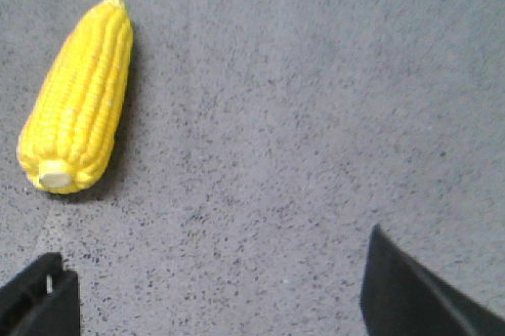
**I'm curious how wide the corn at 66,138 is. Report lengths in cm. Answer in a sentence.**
The true width of the corn at 66,138 is 4.7 cm.

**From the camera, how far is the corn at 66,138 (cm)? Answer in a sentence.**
From the lens, the corn at 66,138 is about 26.6 cm away.

